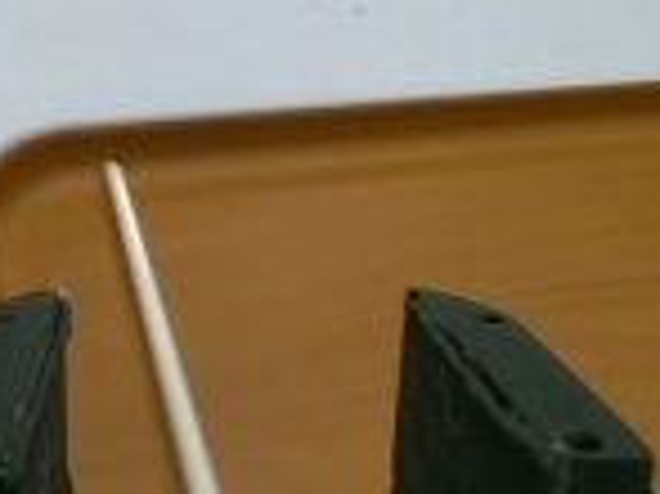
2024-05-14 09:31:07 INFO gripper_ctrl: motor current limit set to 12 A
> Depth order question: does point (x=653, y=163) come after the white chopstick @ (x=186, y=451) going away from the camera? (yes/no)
Yes
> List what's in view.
A brown tray, a thin off-white stick, two dark gripper fingers and a pale background surface.
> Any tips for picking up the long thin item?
Grip gently across its width, near the middle.
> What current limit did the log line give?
12 A
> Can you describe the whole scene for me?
A brown tray with a rounded corner and a wood-like look sits against a pale, plain background. A thin, off-white stick lies on it towards the left, between two dark gripper fingers. The image is fairly blurry.
